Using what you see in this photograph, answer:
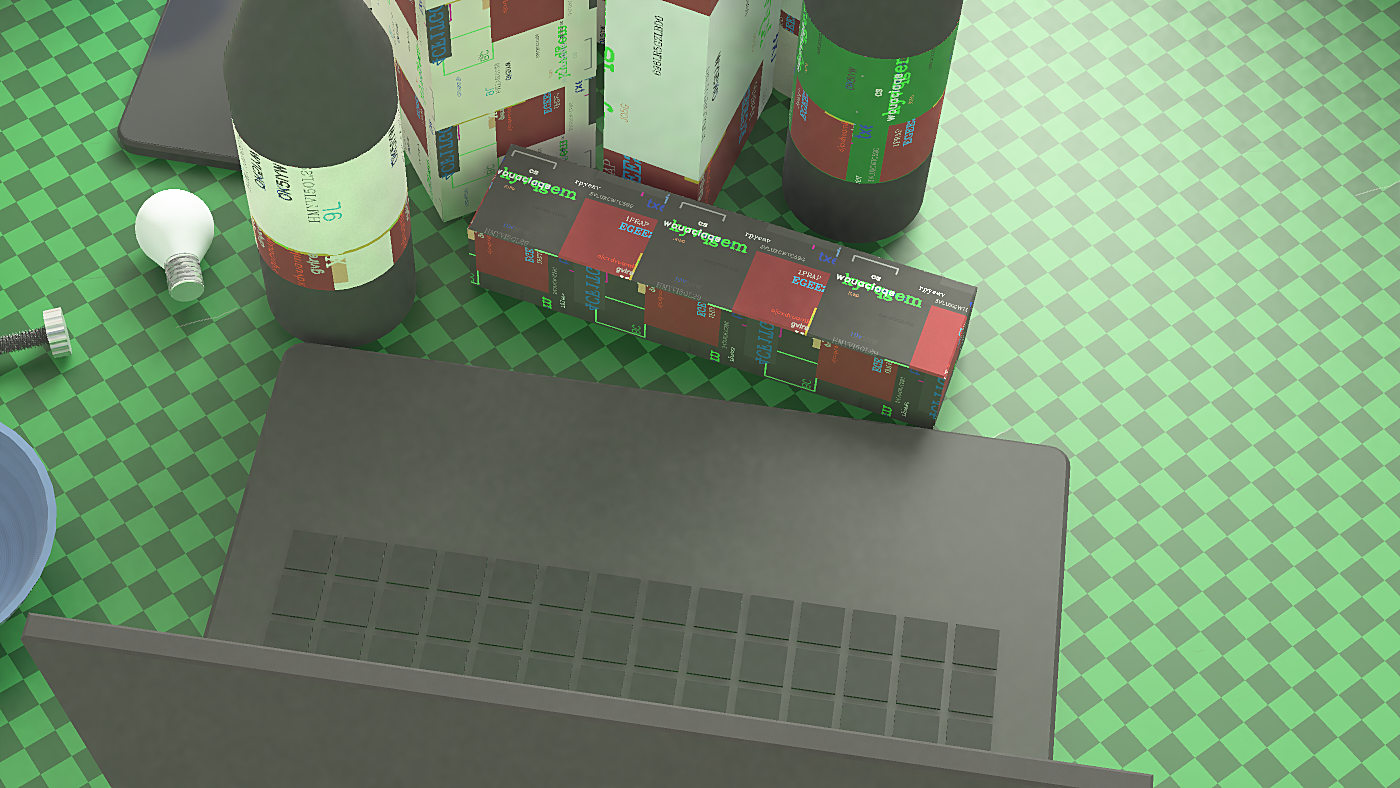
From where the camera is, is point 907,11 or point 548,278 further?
point 548,278

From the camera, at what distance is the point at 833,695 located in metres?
0.841

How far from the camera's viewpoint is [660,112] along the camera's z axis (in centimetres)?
90.3

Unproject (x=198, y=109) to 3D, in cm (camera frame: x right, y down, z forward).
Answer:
(-21.0, -11.9, 97.8)

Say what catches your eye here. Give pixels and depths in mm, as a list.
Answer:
- box (720, 285): 903 mm

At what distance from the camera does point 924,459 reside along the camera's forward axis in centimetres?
89.6

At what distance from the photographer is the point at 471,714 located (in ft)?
2.092

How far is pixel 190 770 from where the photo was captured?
0.720 meters

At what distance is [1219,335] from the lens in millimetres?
948

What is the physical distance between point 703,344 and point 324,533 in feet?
0.548

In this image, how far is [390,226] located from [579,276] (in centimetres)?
7.9

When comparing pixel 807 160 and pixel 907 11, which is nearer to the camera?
pixel 907 11

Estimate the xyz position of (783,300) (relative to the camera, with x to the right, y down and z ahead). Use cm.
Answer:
(3.2, -3.6, 90.1)

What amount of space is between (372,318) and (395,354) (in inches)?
0.74

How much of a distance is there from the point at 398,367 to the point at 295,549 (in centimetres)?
8.8

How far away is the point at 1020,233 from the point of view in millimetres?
972

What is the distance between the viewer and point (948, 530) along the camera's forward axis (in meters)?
0.880

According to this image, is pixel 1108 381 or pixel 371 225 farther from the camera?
pixel 1108 381
